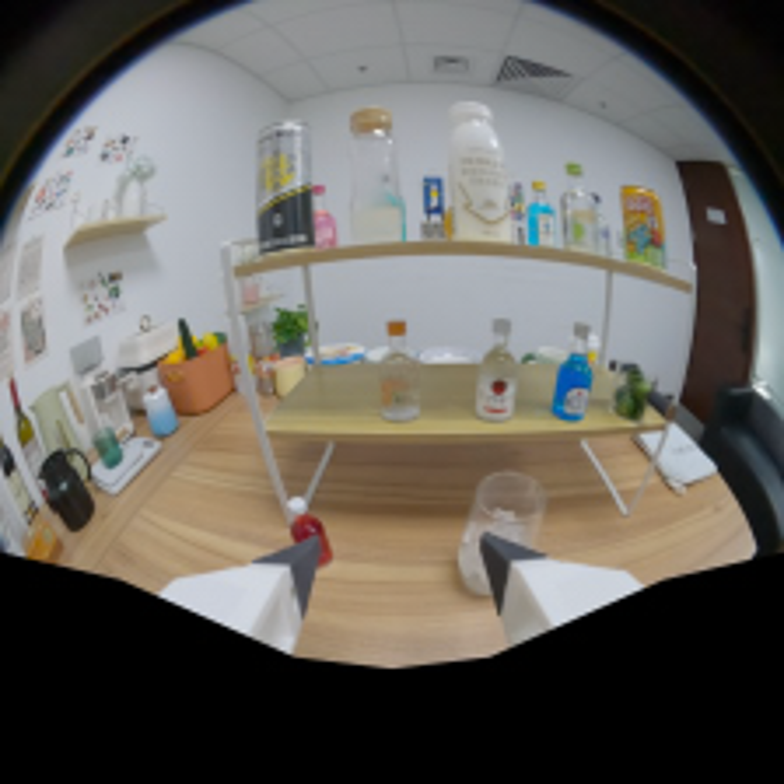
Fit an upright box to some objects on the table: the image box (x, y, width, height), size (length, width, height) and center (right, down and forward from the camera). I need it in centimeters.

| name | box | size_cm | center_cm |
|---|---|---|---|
| small red bottle | [287, 497, 45, 70] | [3.7, 2.5, 9.8] | [-9.0, 15.9, 30.1] |

